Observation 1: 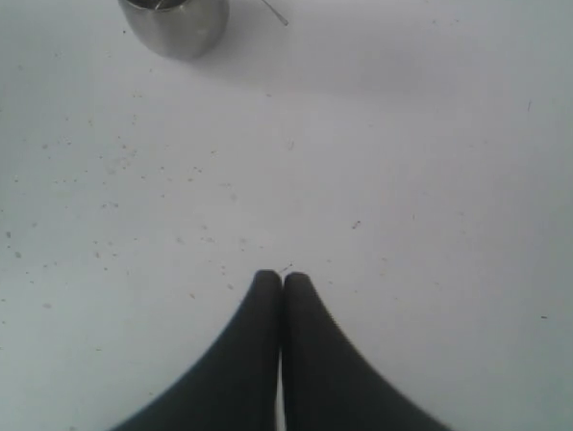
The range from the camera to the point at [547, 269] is 35 cm.
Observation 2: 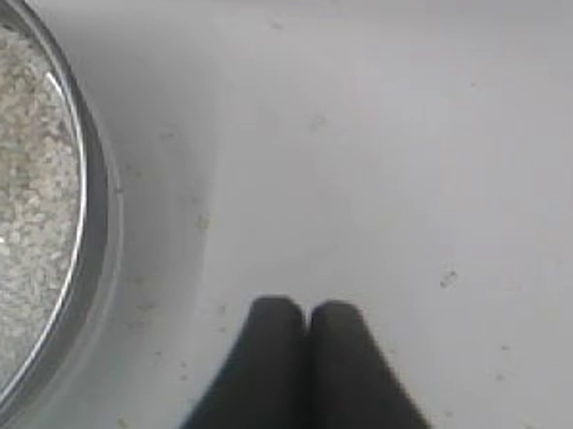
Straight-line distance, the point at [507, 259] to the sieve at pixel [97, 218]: 16 cm.
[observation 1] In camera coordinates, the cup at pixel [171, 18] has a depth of 33 cm.
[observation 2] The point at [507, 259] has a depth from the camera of 37 cm.
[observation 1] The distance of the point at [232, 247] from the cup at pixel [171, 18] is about 17 cm.
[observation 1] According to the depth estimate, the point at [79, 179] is 39 cm from the camera.
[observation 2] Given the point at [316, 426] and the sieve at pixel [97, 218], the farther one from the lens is the sieve at pixel [97, 218].
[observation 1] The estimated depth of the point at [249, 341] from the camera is 8 cm.
